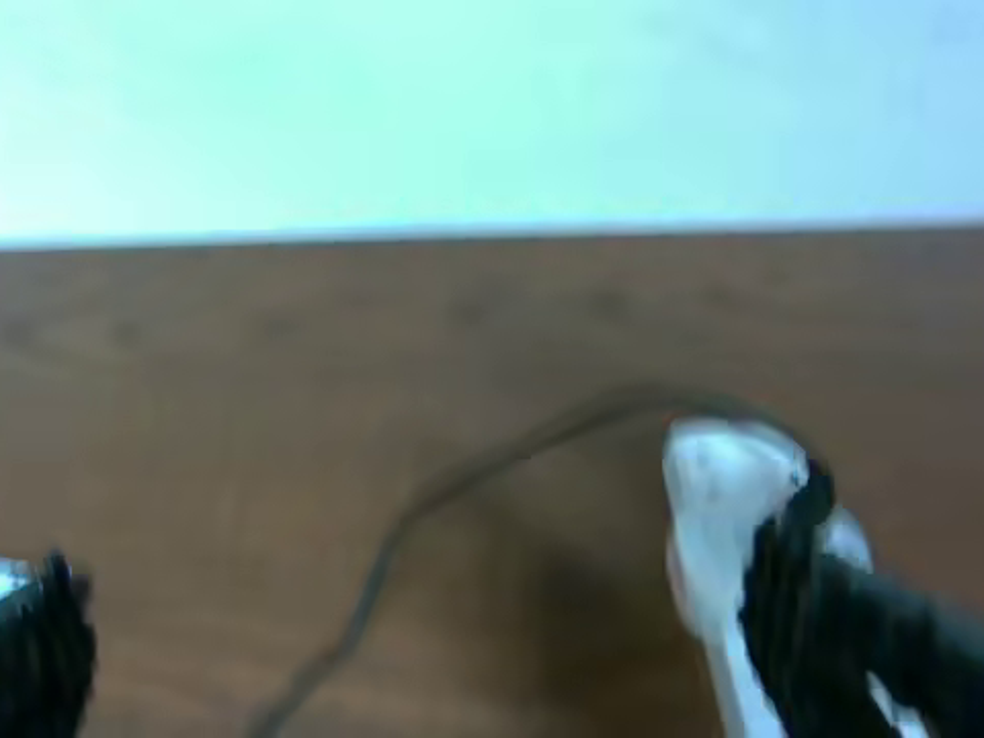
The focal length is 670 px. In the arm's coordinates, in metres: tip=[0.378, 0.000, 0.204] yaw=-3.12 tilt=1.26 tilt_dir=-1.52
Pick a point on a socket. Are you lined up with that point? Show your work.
Socket: pixel (724, 503)
Spot straight below the gripper: below the image
Error right in the image ≈ 0.135 m
Error up in the image ≈ 0.133 m
Image right, in the arm's axes = (cos(yaw), sin(yaw)) = (cos(-3.12), sin(-3.12)) = (-1.000, -0.022)
Image up, in the arm's axes = (-sin(yaw), cos(yaw)) = (0.022, -1.000)
Move = error right · image right + error up · image up = 0.135 · (-1.000, -0.022) + 0.133 · (0.022, -1.000) = (-0.132, -0.136) m
Goal = tip + move = (0.378, 0.000) + (-0.132, -0.136) = (0.246, -0.136) m
Length of the move = √((-0.132)² + (-0.136)²) = 0.190 m
Lined up (within 0.02 m)? 0.190 ≥ 0.02, so no
